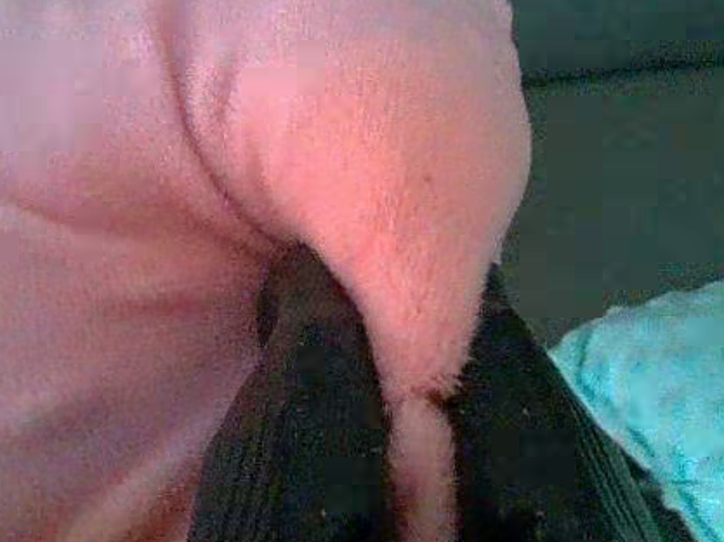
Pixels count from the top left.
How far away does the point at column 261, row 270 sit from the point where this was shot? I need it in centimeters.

The depth is 10.3 centimeters.

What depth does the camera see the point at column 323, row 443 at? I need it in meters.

The depth is 0.061 meters.

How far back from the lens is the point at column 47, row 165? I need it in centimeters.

It's about 9.5 centimeters away.

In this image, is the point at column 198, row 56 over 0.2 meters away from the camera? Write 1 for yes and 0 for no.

0

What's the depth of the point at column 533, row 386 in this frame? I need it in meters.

The camera is 0.067 meters from the point at column 533, row 386.

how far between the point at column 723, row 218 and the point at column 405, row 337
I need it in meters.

Approximately 0.408 meters.

